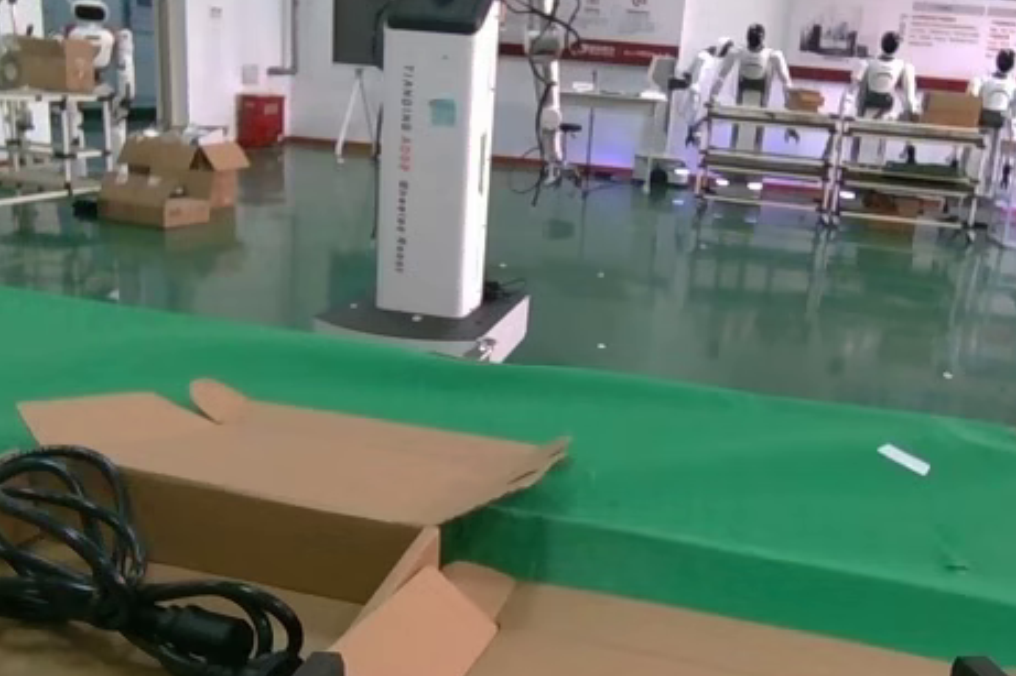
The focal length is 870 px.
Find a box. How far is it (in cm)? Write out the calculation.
Position in the image: (946, 108)
Edge pixels: (923, 106), (980, 112)
Size in pixels = √((980 - 923)² + (112 - 106)²) = 57 px
Actual size ≈ 35.3 cm
Distance from the camera = focal length × actual size / size in pixels = 870 × 35.3 / 57 = 538.8 cm
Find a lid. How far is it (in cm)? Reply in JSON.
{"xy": [369, 467], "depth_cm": 57.0}
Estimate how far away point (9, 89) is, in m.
4.54
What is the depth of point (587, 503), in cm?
56.8
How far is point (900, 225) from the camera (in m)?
5.88
